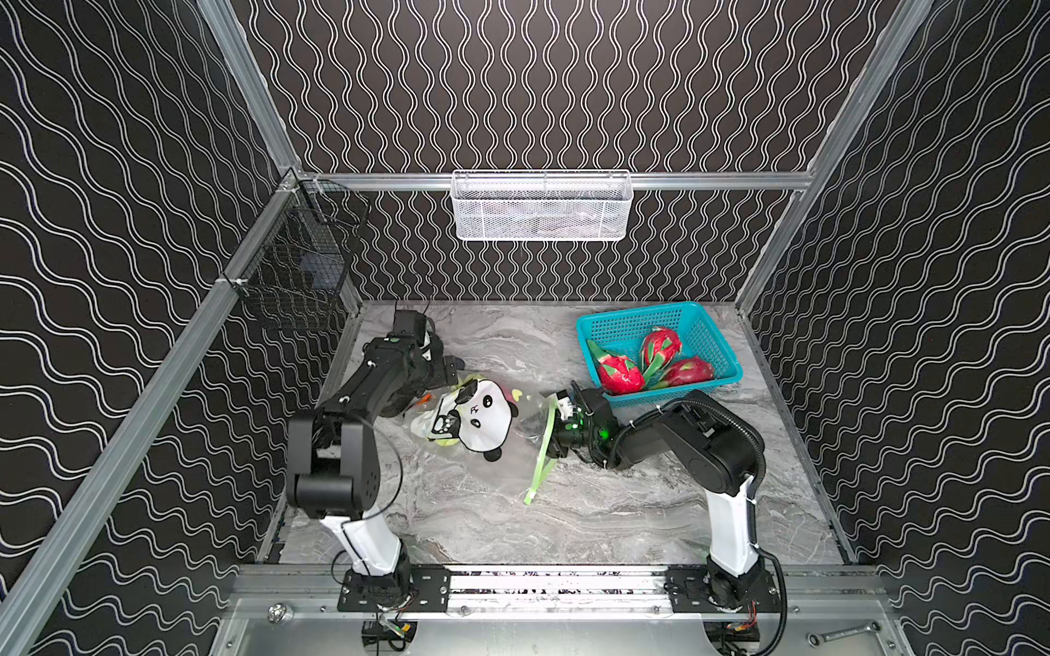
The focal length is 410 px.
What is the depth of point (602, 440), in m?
0.81
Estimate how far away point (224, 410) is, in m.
0.75
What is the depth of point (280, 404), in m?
0.92
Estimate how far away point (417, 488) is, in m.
0.89
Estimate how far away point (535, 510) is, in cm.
86.0
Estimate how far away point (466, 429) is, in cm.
91.2
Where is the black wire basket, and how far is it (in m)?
(303, 261), 0.927 m
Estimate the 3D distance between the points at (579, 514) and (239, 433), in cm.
68.7
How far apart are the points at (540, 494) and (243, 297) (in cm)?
69.0
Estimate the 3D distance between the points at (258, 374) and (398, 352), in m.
0.39
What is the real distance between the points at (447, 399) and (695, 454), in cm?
52.7
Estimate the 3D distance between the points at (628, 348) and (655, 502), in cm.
41.7
